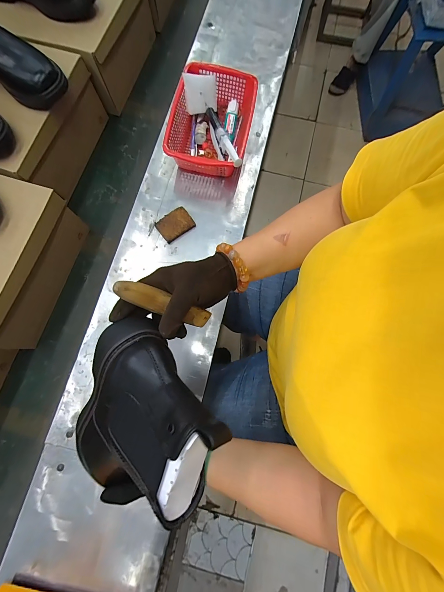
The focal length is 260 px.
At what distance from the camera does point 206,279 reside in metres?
0.296

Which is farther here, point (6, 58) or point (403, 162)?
point (6, 58)

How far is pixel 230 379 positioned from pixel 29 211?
444mm

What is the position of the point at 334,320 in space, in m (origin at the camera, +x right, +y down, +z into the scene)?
(0.093, 0.020, 0.218)

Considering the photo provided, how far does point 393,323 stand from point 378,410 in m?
0.061

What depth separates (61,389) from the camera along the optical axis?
46.7cm

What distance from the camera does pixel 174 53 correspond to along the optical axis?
2.134 ft

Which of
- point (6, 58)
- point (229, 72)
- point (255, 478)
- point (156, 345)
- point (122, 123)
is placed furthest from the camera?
point (122, 123)

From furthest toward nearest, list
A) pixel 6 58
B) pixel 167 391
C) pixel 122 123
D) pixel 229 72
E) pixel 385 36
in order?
pixel 385 36
pixel 122 123
pixel 229 72
pixel 6 58
pixel 167 391

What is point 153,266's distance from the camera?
1.636ft

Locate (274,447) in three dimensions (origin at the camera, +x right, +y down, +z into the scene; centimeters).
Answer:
(7.0, 20.0, 35.6)

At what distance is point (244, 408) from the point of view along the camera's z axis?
47.9 centimetres

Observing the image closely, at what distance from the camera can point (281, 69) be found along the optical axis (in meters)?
0.599

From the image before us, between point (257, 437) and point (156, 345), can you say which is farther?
point (257, 437)

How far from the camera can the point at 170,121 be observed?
49.8cm

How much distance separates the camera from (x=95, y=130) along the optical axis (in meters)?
0.559

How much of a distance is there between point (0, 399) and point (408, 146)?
67.9 centimetres

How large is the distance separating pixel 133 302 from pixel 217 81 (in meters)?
0.524

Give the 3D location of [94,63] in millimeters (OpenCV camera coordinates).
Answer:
(-237, -432, 471)

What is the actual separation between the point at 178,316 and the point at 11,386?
39.9cm

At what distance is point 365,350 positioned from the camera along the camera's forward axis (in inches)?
7.70

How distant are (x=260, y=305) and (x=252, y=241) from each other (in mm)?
215
